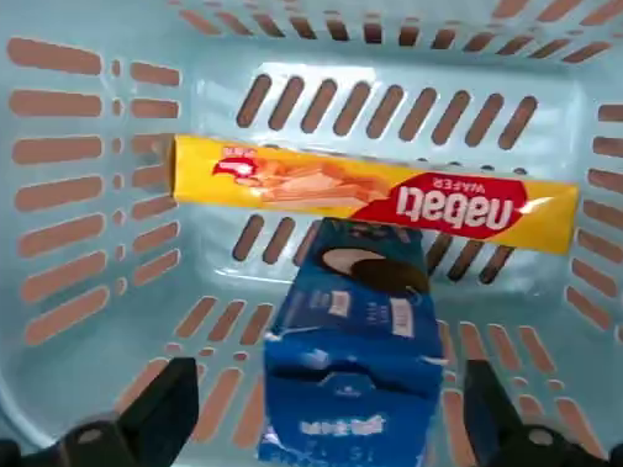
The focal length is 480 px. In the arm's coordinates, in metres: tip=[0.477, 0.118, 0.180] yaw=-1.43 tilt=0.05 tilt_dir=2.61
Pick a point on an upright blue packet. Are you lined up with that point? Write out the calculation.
Upright blue packet: at (350, 373)
Spot straight below the gripper: (334, 362)
Offset right in the picture ≈ 0.005 m
Offset up in the picture ≈ -0.005 m
Picture right, in the arm's axes = (cos(yaw), sin(yaw)) = (cos(-1.43), sin(-1.43)) = (0.140, -0.990)
Picture up, in the arm's axes = (-sin(yaw), cos(yaw)) = (0.990, 0.140)
Move = offset right × picture right + offset up × picture up = 0.005 × (0.140, -0.990) + (-0.005) × (0.990, 0.140) = (-0.004, -0.006) m
Target = tip + move = (0.477, 0.118) + (-0.004, -0.006) = (0.473, 0.112) m
Length of the move = √((-0.004)² + (-0.006)²) = 0.007 m
Lined up (within 0.02 m)? 0.007 < 0.02, so yes
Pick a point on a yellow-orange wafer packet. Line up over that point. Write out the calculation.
Yellow-orange wafer packet: at (369, 189)
Spot straight below the gripper: (334, 362)
Offset right in the picture ≈ 0.010 m
Offset up in the picture ≈ 0.050 m
Picture right, in the arm's axes = (cos(yaw), sin(yaw)) = (cos(-1.43), sin(-1.43)) = (0.140, -0.990)
Picture up, in the arm's axes = (-sin(yaw), cos(yaw)) = (0.990, 0.140)
Move = offset right × picture right + offset up × picture up = 0.010 × (0.140, -0.990) + 0.050 × (0.990, 0.140) = (0.051, -0.003) m
Target = tip + move = (0.477, 0.118) + (0.051, -0.003) = (0.528, 0.115) m
Length of the move = √(0.051² + (-0.003)²) = 0.051 m
Already lined up (within 0.02 m)? 0.051 ≥ 0.02, so no
